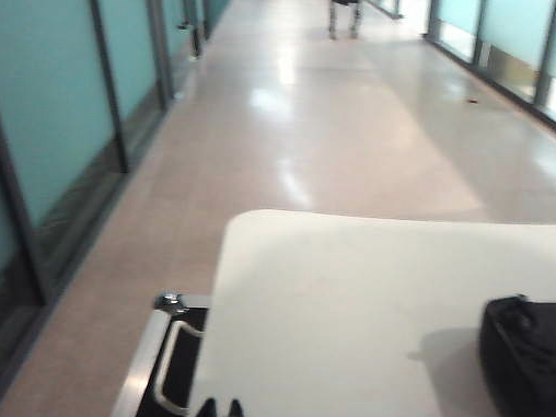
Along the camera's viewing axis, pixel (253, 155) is 257.6 cm out.
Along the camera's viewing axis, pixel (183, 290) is 159.4 cm out.
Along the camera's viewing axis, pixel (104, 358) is 133.7 cm out.
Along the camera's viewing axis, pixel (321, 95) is 349.7 cm out.
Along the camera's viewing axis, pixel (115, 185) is 216.6 cm out.
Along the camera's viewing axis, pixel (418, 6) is 544.5 cm out.
